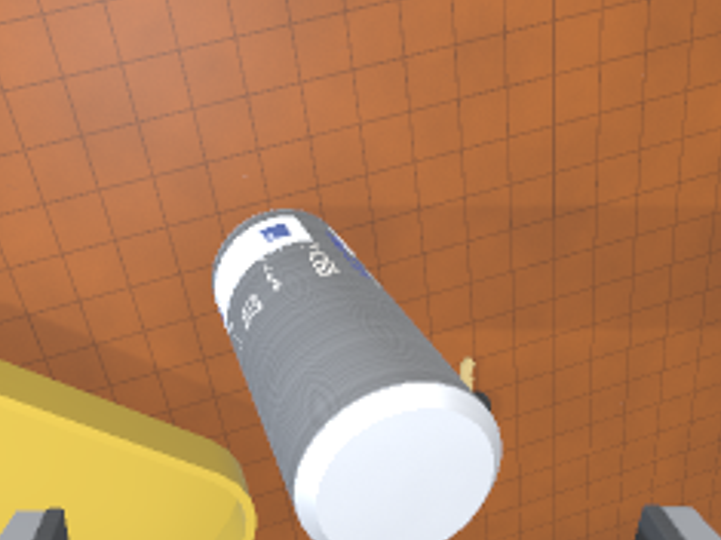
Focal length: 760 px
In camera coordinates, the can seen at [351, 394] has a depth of 17.2 cm.
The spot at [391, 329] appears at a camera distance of 19.7 cm.
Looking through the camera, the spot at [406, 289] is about 31.7 cm away.
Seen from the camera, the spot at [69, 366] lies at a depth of 28.0 cm.
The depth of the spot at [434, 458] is 17.7 cm.
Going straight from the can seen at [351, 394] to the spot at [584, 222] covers 19.2 cm.
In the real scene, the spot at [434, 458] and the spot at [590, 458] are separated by 24.2 cm, point to point.
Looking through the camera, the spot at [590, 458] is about 39.2 cm away.
